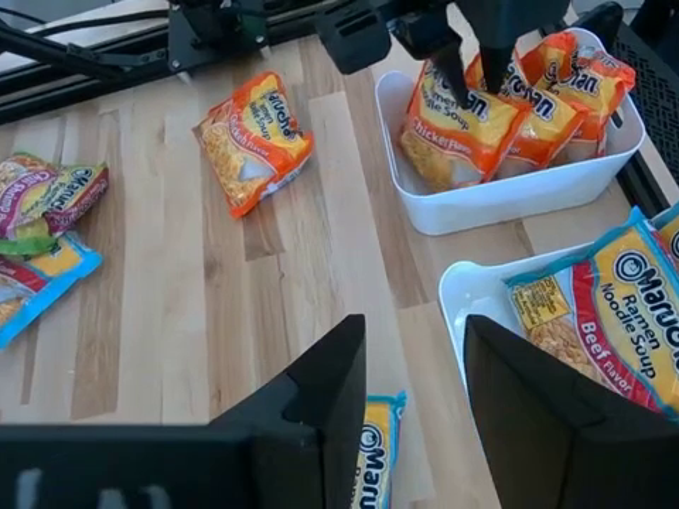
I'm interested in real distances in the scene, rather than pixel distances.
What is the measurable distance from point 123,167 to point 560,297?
48.6 cm

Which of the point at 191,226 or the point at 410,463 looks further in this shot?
the point at 191,226

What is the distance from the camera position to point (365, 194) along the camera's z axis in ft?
1.51

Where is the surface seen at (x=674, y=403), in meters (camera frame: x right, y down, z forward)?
(0.204, 0.091, 0.261)

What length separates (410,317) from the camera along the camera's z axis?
397 millimetres

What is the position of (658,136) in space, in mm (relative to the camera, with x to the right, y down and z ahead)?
(524, -194, 709)

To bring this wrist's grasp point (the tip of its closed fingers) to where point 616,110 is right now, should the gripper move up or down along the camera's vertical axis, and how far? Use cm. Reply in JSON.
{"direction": "up", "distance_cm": 13.2}

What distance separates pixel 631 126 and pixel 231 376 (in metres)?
0.39

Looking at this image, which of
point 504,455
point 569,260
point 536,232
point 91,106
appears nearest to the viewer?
point 504,455

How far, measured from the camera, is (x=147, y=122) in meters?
0.57

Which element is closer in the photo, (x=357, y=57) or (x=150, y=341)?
(x=357, y=57)

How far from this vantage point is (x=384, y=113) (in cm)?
41.8

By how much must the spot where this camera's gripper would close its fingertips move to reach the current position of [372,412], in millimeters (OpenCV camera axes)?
(6, 100, 235)

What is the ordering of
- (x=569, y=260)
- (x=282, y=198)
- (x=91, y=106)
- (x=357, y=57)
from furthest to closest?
(x=91, y=106)
(x=282, y=198)
(x=569, y=260)
(x=357, y=57)

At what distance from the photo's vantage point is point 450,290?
0.33 m

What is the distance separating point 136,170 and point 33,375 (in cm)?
23.6

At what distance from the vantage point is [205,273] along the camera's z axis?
1.521 feet

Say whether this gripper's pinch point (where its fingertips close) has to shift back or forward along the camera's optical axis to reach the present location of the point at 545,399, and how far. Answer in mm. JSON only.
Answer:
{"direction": "back", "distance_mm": 44}

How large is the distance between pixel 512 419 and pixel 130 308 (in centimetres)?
45.5

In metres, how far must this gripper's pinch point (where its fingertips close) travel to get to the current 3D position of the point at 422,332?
0.29

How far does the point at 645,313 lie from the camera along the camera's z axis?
0.28 metres

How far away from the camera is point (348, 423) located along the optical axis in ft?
0.27

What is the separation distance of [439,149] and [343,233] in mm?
125

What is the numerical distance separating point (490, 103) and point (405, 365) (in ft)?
0.71

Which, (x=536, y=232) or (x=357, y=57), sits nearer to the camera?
(x=357, y=57)

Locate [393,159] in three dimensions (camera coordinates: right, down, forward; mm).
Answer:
(51, -88, 422)

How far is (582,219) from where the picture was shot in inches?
15.56
